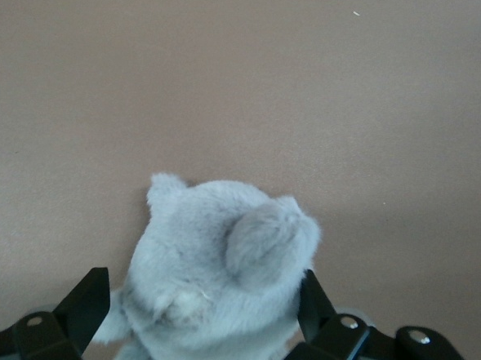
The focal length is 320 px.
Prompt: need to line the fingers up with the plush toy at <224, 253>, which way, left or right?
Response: right

